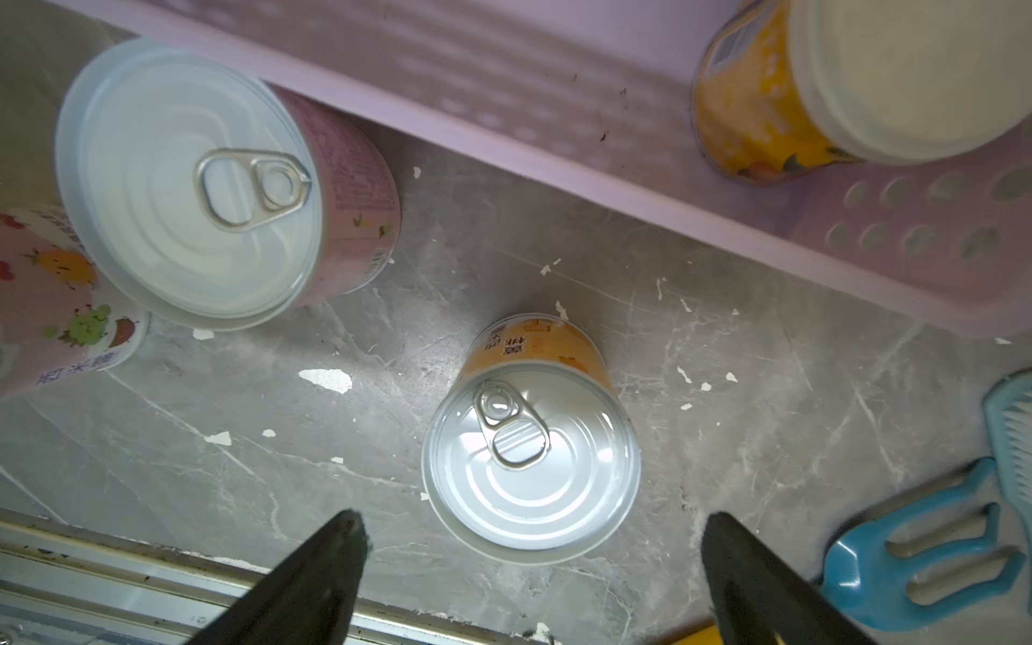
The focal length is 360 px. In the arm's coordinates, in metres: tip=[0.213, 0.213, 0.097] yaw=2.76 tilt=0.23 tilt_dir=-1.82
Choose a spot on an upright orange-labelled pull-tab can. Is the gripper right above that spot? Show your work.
Upright orange-labelled pull-tab can: at (530, 474)
Spot straight below the gripper: (532, 454)
Error right in the image ≈ 0.000 m
Error up in the image ≈ -0.008 m
Image right, in the arm's axes = (cos(yaw), sin(yaw)) = (cos(2.76), sin(2.76)) = (-0.928, 0.372)
Image up, in the arm's axes = (-sin(yaw), cos(yaw)) = (-0.372, -0.928)
Move = error right × image right + error up × image up = 0.000 × (-0.928, 0.372) + (-0.008) × (-0.372, -0.928) = (0.003, 0.007) m
New position = tip + move = (0.213, 0.213) + (0.003, 0.007) = (0.216, 0.220) m
Distance to move = √(0.003² + 0.007²) = 0.008 m
Lined up (within 0.02 m)? 0.008 < 0.02, so yes
